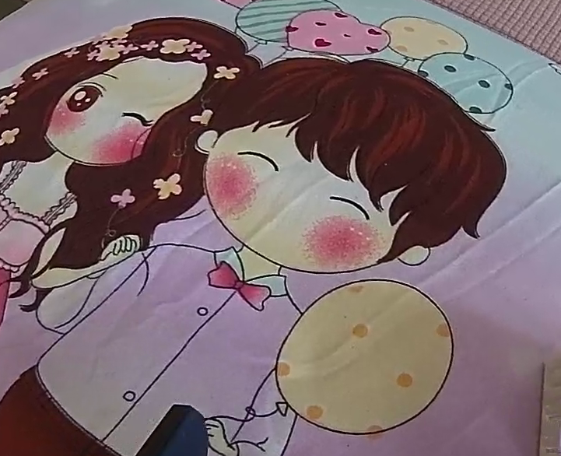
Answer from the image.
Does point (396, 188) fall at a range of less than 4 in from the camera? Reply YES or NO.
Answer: NO
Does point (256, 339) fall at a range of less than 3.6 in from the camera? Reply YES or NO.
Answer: NO
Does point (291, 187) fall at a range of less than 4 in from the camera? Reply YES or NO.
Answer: NO
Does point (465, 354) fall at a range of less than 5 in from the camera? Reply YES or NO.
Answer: NO
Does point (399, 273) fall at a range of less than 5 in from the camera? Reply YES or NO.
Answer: NO
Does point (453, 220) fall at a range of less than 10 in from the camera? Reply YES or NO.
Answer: YES
